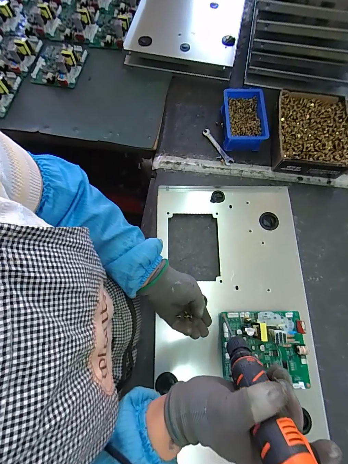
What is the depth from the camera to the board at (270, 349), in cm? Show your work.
Edges: (221, 349), (308, 349)
True size across the view ≈ 15.5 cm
Size in pixels = 308 − 221 = 87 px
Focal length ≈ 230 px
Depth = focal length × true size / size in pixels = 230 × 15.5 / 87 = 41.0 cm
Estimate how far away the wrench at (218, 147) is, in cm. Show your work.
Edges: (204, 130), (231, 164)
True size across the view ≈ 11.4 cm
Size in pixels = √((231 − 204)² + (164 − 130)²) = 43 px
Depth = focal length × true size / size in pixels = 230 × 11.4 / 43 = 61.0 cm
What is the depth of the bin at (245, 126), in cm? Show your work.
Edges: (245, 88), (245, 150)
True size across the view ≈ 15.8 cm
Size in pixels = 150 − 88 = 62 px
Depth = focal length × true size / size in pixels = 230 × 15.8 / 62 = 58.6 cm
